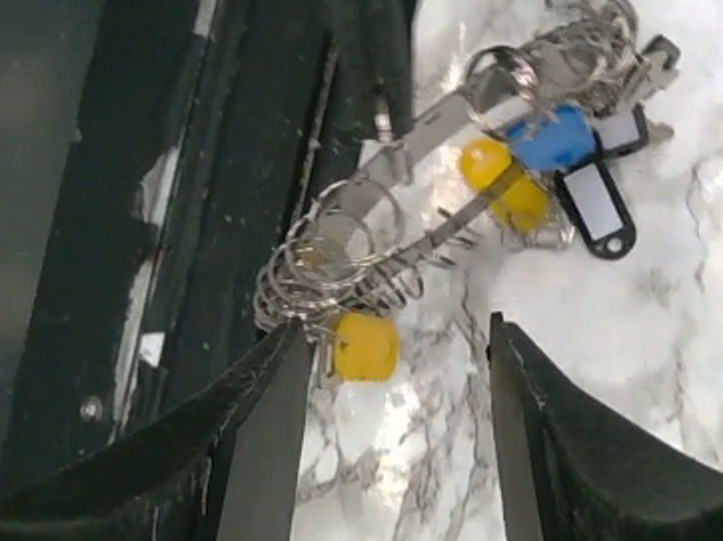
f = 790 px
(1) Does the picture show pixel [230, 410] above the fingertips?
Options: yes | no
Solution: no
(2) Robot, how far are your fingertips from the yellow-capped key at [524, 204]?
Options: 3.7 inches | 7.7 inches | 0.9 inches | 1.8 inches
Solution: 7.7 inches
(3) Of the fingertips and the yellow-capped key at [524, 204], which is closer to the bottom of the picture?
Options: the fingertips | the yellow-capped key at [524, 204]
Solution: the fingertips
